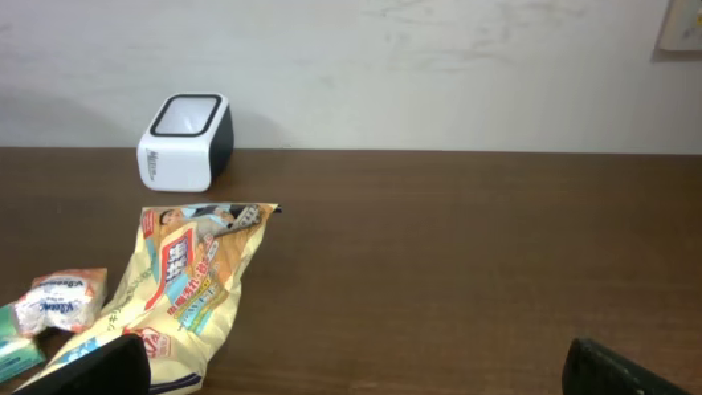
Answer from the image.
Report the depth value at the point at column 447, row 264. Round it.
Answer: ~40 centimeters.
quick check: the point at column 358, row 322 or the point at column 452, row 387 closer to cam?
Answer: The point at column 452, row 387.
Does the camera see the point at column 289, row 180 from a shorter distance than the point at column 123, row 387?
Answer: No.
what is distance between the point at column 358, row 322 and the point at column 452, row 387
Round it.
Answer: ~9 centimeters.
